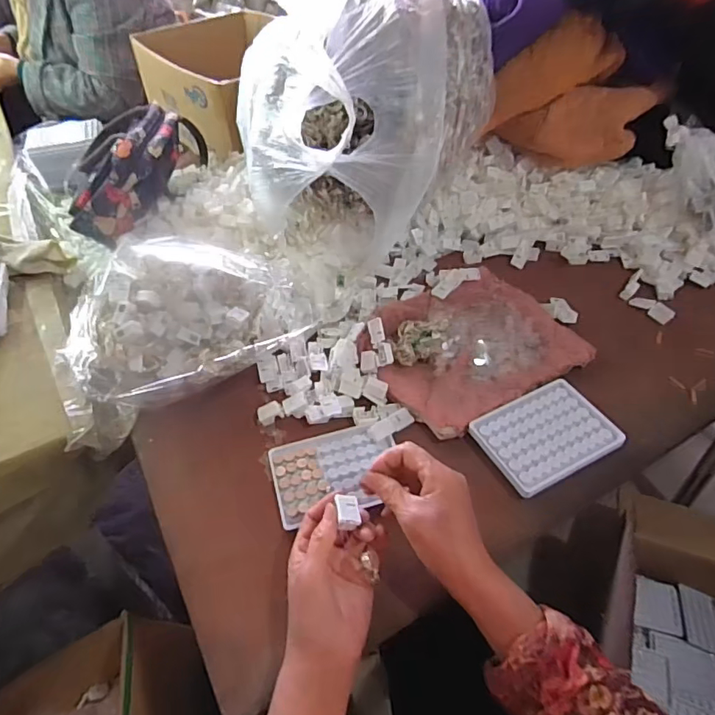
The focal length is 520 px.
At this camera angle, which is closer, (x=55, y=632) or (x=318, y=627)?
(x=318, y=627)

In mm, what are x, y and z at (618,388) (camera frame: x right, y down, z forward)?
(304, 36, 608)

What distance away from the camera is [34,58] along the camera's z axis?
3.907 ft

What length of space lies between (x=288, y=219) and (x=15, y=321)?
0.368 meters

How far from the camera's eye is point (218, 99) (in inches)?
34.10

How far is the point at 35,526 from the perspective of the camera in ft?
1.945

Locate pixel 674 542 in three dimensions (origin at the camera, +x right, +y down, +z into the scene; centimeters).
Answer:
(73.0, 42.6, 120.2)

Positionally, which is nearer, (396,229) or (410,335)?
(410,335)

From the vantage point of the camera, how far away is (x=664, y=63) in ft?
2.767

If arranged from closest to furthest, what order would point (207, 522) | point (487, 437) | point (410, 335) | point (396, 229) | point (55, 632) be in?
point (207, 522) → point (487, 437) → point (410, 335) → point (396, 229) → point (55, 632)

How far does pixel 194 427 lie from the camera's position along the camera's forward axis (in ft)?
1.943

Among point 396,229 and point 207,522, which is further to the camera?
point 396,229

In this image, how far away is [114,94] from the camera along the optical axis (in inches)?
46.00

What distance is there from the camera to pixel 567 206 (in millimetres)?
791

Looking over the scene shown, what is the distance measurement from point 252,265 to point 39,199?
1.833ft

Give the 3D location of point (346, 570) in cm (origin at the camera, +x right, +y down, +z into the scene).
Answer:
(-1.0, 17.9, 43.9)

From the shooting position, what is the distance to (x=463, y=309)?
2.220 feet

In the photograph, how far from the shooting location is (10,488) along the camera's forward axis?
1.744 ft

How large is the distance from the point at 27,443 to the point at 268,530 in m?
0.261

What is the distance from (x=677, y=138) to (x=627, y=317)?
24.9cm

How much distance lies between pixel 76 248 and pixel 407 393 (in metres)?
0.577

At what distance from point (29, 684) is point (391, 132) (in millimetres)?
927

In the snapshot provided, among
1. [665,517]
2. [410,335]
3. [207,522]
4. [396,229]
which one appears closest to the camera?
[207,522]
